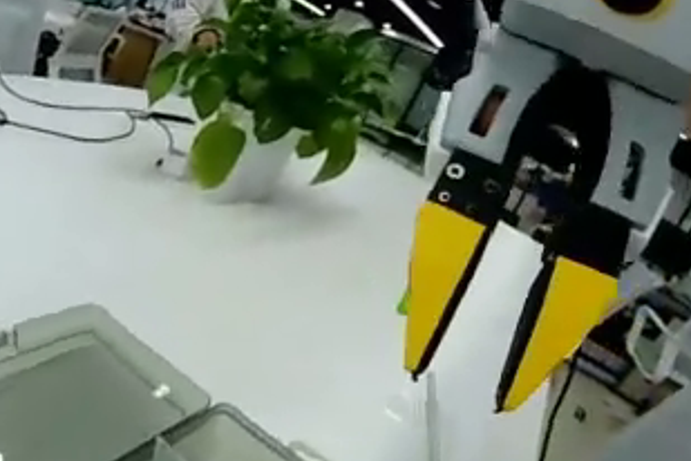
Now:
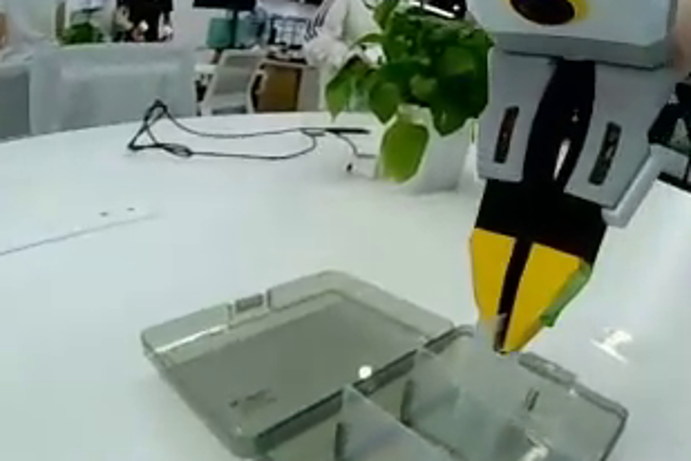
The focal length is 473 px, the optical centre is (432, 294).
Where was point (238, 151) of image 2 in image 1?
[52, 125]
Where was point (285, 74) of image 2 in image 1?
[142, 43]
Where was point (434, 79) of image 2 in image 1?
[266, 80]
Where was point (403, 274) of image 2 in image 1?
[181, 306]
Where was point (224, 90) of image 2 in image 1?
[77, 49]
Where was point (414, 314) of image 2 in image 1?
[171, 378]
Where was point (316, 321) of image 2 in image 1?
[61, 373]
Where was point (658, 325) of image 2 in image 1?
[463, 389]
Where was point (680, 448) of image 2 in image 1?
out of view
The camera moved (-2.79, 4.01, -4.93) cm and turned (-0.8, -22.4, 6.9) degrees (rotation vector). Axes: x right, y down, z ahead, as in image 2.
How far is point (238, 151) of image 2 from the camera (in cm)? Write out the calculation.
In image 1: (52, 125)
Lens distortion: too large to triangulate
Depth by eye ≈ 74.9 cm
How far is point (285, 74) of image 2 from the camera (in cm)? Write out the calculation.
In image 1: (142, 43)
Lens distortion: too large to triangulate
Depth by eye ≈ 356.8 cm
